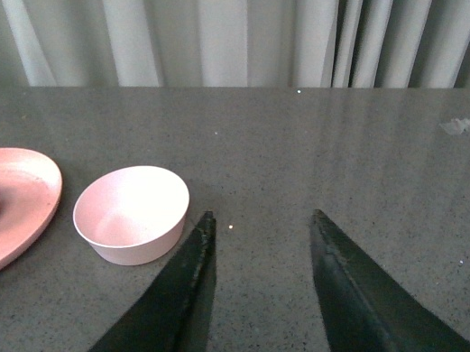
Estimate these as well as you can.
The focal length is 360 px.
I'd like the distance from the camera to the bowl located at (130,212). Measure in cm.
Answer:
42.1 cm
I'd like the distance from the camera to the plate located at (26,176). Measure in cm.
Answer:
47.8 cm
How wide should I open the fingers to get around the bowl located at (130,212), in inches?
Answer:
4.7 in
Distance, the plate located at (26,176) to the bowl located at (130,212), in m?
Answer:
0.171 m
